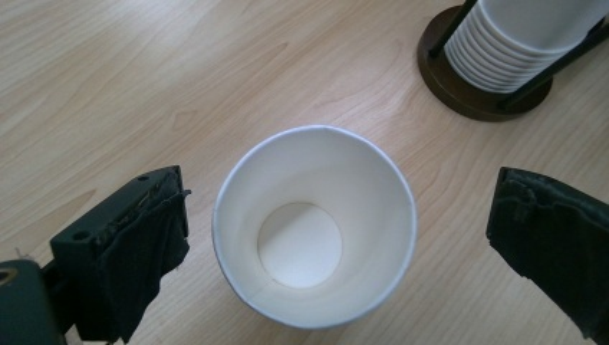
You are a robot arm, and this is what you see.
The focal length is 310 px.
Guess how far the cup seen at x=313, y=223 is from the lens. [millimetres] Looks like 204 mm.
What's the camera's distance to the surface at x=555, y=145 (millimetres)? Roughly 238 mm from the viewpoint.
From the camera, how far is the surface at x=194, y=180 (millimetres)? It's roughly 208 mm from the lens.
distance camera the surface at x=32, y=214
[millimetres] 193 mm or so.
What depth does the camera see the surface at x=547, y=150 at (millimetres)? Roughly 236 mm.
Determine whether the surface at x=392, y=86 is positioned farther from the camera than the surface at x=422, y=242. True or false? True
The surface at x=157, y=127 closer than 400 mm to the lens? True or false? True
